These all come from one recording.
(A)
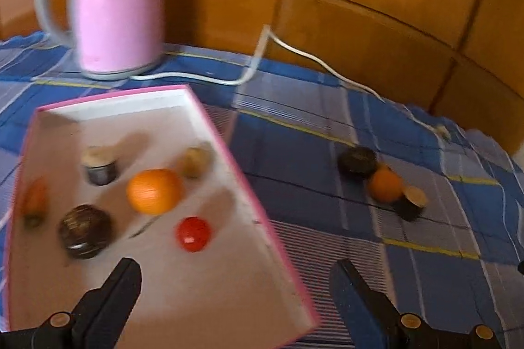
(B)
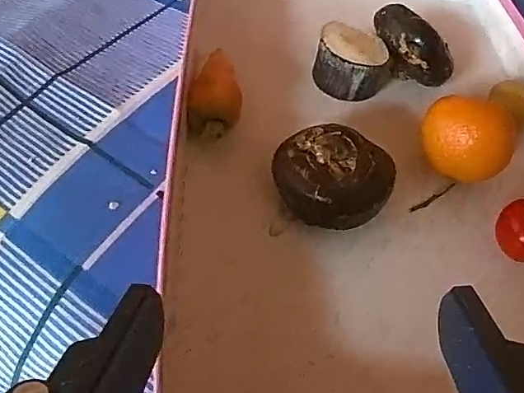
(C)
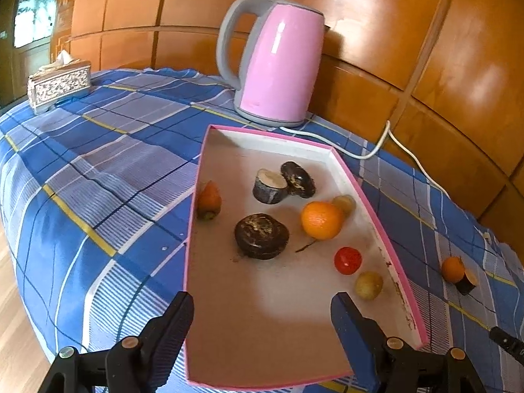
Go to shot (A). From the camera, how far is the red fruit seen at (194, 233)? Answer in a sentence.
Relative to the camera, the red fruit seen at (194, 233) sits at a depth of 19.4 cm.
